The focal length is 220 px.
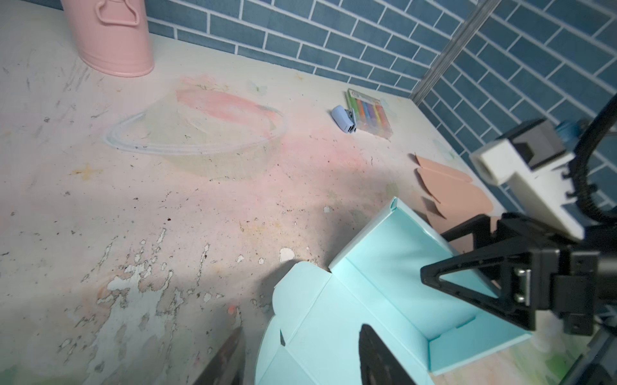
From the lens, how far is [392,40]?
62.6cm

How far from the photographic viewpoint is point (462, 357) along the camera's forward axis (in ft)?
0.72

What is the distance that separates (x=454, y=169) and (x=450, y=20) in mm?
423

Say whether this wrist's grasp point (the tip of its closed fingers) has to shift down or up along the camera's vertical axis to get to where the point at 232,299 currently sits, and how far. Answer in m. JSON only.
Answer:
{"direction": "down", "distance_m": 0.033}

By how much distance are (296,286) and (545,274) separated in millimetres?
196

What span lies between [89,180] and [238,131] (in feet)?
0.65

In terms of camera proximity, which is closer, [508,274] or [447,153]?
[508,274]

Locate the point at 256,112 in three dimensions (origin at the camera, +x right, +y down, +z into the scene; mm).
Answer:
(-82, -170, 403)

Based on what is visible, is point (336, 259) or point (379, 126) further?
point (379, 126)

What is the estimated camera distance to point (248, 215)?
27.7cm

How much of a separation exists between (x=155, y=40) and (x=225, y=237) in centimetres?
41.4

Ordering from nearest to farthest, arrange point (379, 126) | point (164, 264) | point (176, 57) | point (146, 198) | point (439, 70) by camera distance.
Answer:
point (164, 264), point (146, 198), point (176, 57), point (379, 126), point (439, 70)

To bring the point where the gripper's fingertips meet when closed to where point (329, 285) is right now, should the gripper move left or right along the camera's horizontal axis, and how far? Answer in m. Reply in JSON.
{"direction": "right", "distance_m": 0.034}

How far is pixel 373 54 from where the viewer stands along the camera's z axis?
0.64 meters

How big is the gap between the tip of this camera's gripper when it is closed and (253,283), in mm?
150

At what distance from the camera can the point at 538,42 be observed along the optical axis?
548mm

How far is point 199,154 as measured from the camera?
302 millimetres

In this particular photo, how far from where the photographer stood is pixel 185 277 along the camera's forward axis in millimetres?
215

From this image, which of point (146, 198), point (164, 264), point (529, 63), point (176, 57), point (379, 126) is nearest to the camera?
point (164, 264)

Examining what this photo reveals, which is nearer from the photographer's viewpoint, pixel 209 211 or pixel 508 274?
pixel 508 274

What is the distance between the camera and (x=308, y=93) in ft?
1.69

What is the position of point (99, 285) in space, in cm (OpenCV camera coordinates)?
(-17.5, 6.1, 18.8)

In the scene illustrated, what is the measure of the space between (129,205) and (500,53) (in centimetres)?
93.3

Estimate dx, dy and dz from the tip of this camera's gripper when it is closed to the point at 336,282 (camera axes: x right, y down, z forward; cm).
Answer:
(4.4, 3.0, 16.4)

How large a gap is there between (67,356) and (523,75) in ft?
3.19

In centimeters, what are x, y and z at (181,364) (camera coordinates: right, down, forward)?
(-9.8, 11.9, 17.9)

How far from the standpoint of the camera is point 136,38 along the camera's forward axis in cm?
30.9
